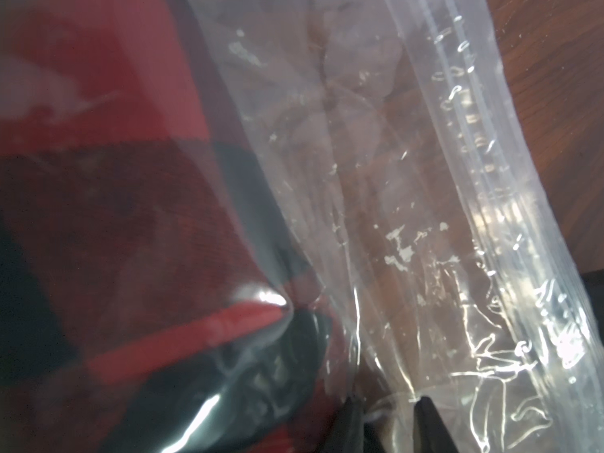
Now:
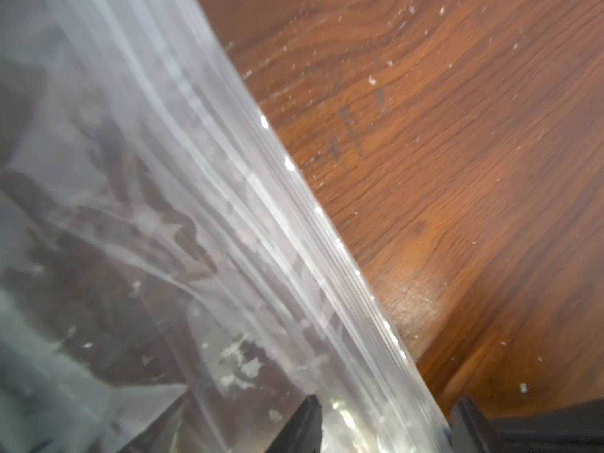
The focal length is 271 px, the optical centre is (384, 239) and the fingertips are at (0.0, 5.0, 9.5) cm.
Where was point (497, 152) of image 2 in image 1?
[559, 133]
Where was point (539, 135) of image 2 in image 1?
[582, 128]
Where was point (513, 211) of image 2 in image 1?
[573, 177]
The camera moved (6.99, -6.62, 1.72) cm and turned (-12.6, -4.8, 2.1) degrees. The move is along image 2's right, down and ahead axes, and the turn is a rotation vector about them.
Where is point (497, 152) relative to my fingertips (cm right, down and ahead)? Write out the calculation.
Match in image 1: (559, 133)
Lens distortion: small
Corrected for the turn = (559, 133) rotated by (12.6, 4.8, -2.1) degrees = (613, 38)
Shift in x = 613 − 497 = 116 px
Pixels from centre = 613 − 384 = 229 px
Depth = (focal length × move right − pixels from centre × move ahead) / shift = (271 × 6.99 − 229 × 1.72) / 116 = (1894.29 − 393.88) / 116 = 1500.41 / 116 = 12.9 cm
Right of the camera ≈ 5.4 cm
Down from the camera ≈ -3.9 cm
Offset = (right, down, depth) − fingertips = (5.4, -3.9, 12.9) − (0.0, 5.0, 9.5) = (5.4, -8.9, 3.4) cm
If I closed now, would that point be between the fingertips? no
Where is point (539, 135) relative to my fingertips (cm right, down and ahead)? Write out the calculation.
Match in image 1: (582, 128)
Lens distortion: small
Corrected for the turn = (582, 128) rotated by (12.6, 4.8, -2.1) degrees = (644, 28)
Shift in y = 28 − 135 = -107 px
Pixels from centre = 28 − 239 = -211 px
Depth = (focal length × move down − pixels from centre × move ahead) / shift = (271 × (-6.62) − (-211) × 1.72) / (-107) = (-1794.02 − (-362.92)) / (-107) = -1431.1 / (-107) = 13.4 cm
Right of the camera ≈ 7.7 cm
Down from the camera ≈ -4.8 cm
Offset = (right, down, depth) − fingertips = (7.7, -4.8, 13.4) − (0.0, 5.0, 9.5) = (7.7, -9.8, 3.9) cm
If I closed now, would that point be between the fingertips? no
